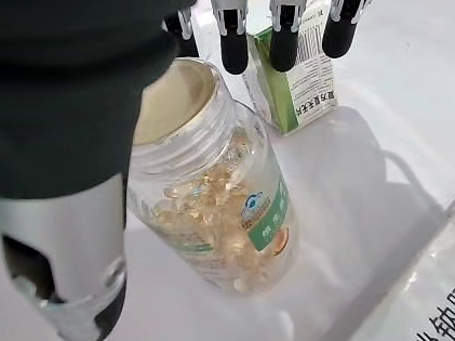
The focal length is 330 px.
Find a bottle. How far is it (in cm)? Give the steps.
Pixel: (204, 185)
Edge pixels: (160, 236), (265, 130)
Apparent size = √((265 − 160)² + (236 − 130)²) = 149 px
True size ≈ 5.1 cm
Depth = focal length × true size ÷ apparent size = 330 × 5.1 ÷ 149 = 11.3 cm
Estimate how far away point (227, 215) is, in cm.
11.0
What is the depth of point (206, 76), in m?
0.102
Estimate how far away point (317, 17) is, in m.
0.164
